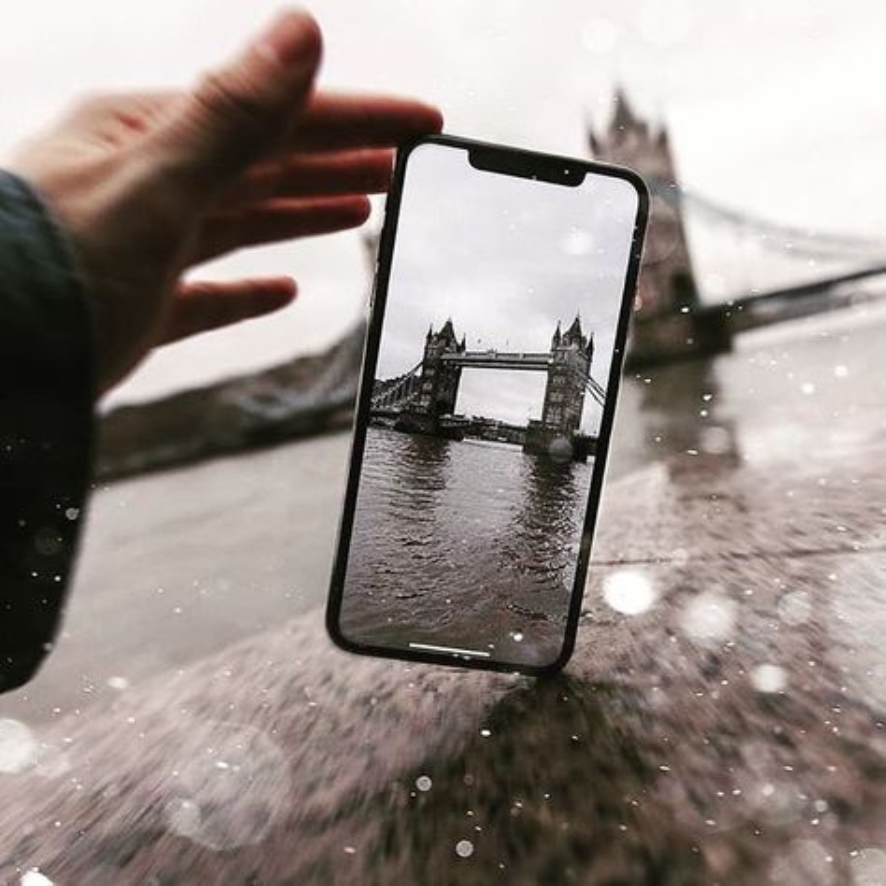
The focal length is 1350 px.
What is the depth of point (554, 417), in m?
0.40
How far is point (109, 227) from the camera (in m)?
0.37
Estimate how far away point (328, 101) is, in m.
0.43
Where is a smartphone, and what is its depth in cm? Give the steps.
Location: (485, 404)
Edges: (443, 662), (526, 154)
Apparent size = √((526 - 443)² + (662 - 154)²) = 515 px
Actual size ≈ 15.3 cm
Distance = focal length · actual size / apparent size = 1350 · 15.3 / 515 = 40.1 cm
